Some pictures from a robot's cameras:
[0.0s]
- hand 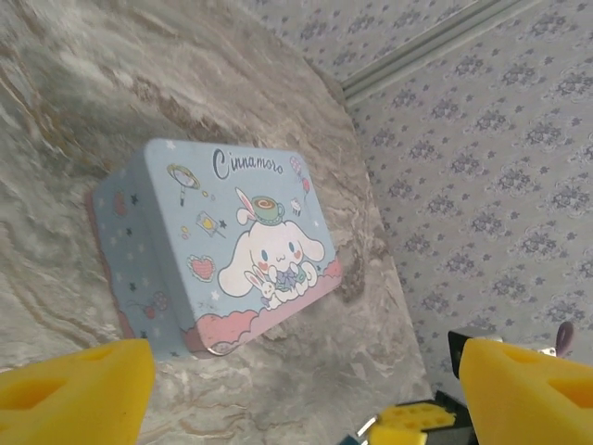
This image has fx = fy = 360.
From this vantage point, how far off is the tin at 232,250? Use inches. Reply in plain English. The camera is separated from the tin at 232,250 by 9.2 in.
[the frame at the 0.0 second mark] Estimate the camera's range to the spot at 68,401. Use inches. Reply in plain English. The distance between the lens and the spot at 68,401 is 2.5 in.
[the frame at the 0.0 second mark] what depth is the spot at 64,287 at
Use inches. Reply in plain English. The distance between the lens and the spot at 64,287 is 8.5 in.
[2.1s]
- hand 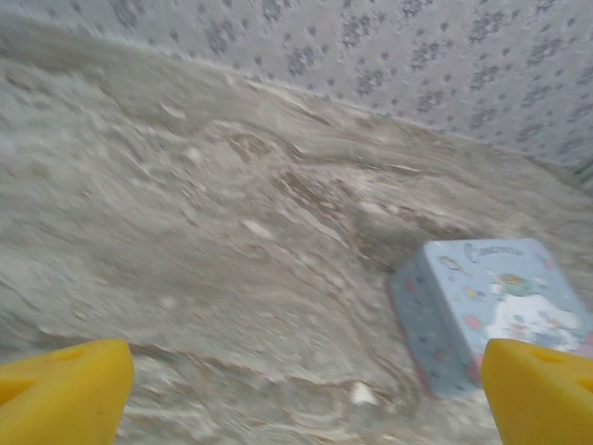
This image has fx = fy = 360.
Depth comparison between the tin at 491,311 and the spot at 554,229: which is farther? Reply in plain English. Comparing the spot at 554,229 and the tin at 491,311, the more distant object is the spot at 554,229.
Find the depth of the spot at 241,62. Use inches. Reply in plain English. The spot at 241,62 appears at a camera distance of 20.1 in.
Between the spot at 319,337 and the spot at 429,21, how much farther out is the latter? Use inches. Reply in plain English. Behind the spot at 319,337, at a greater camera distance, sits the spot at 429,21, by 6.4 in.
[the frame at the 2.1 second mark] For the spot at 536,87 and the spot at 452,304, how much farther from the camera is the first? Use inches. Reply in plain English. Seen from the camera, the spot at 536,87 lies further off than the spot at 452,304 by about 11.1 in.
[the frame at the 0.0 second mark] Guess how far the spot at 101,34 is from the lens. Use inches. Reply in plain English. The spot at 101,34 sits 11.5 in from the camera.
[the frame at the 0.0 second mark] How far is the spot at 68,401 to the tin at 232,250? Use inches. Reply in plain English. distance from the spot at 68,401 to the tin at 232,250 is roughly 6.8 in
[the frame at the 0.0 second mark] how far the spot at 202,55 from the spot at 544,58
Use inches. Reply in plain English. The actual distance between the spot at 202,55 and the spot at 544,58 is close to 22.0 in.
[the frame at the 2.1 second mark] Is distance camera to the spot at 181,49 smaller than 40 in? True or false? true
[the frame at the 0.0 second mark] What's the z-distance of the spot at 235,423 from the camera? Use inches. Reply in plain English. The spot at 235,423 sits 11.3 in from the camera.
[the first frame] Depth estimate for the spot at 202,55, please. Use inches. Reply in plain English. Looking through the camera, the spot at 202,55 is about 15.6 in away.
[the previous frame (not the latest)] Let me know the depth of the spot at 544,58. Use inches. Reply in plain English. The image puts the spot at 544,58 at a depth of 23.4 in.
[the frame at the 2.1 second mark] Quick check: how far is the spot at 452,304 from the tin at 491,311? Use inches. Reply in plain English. Measured point to point, the spot at 452,304 and the tin at 491,311 are 1.7 in apart.
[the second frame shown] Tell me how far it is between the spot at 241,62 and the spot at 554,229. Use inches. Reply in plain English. As the crow flies, the spot at 241,62 to the spot at 554,229 is 21.7 in.
